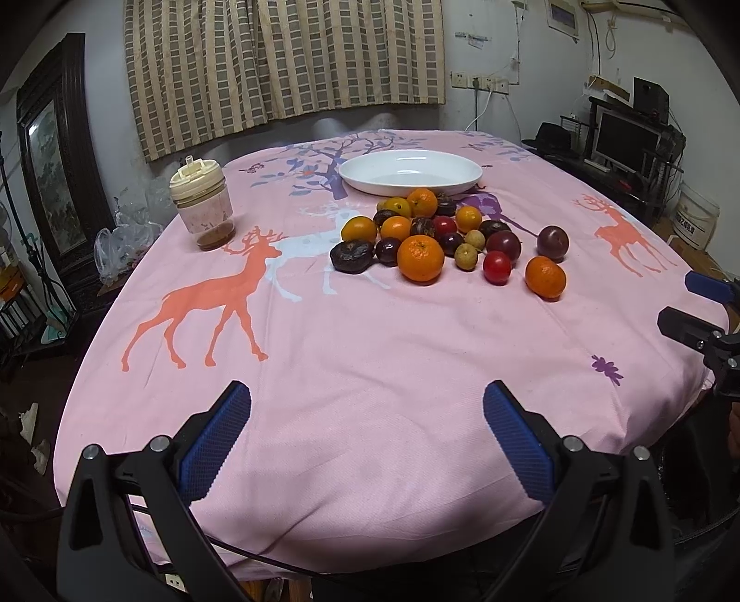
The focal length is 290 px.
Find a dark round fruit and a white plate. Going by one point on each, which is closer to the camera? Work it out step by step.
Dark round fruit: pixel (350, 255), depth ≈ 28.0 cm
White plate: pixel (386, 172), depth ≈ 51.0 cm
Comparison: 28.0 < 51.0
Closer: dark round fruit
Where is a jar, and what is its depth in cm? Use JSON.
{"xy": [199, 191], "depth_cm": 30.3}
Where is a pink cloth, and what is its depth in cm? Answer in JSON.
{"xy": [366, 458], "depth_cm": 14.7}
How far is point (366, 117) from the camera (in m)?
1.101
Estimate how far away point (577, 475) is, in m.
0.048
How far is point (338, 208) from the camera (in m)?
0.412
